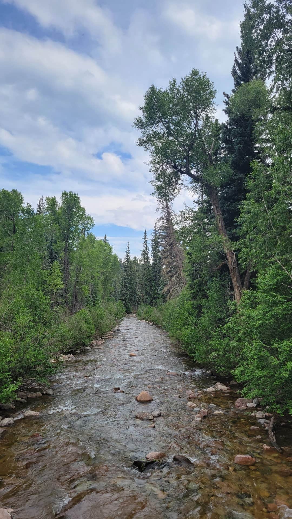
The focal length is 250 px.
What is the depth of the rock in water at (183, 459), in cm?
446.1
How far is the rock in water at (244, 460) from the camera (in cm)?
444.1
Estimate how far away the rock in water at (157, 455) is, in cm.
461.7
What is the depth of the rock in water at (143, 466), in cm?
436.3
